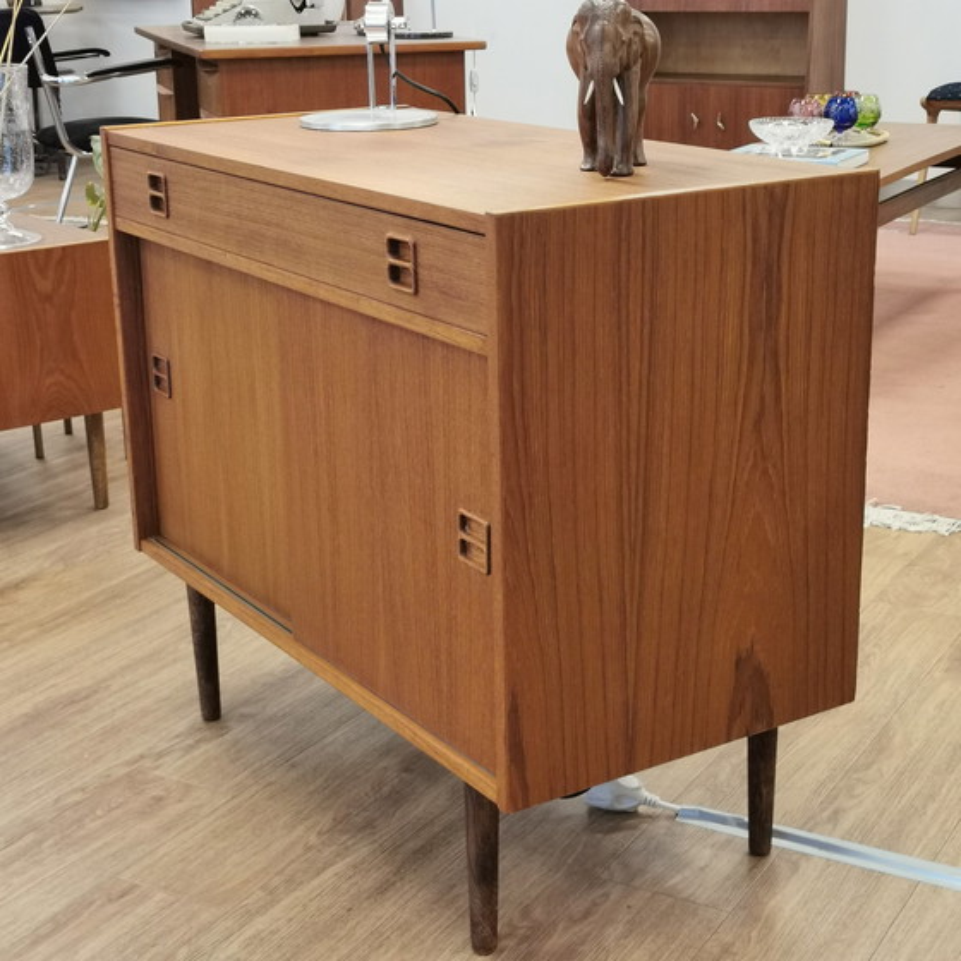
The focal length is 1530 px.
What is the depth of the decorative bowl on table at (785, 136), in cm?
443.0
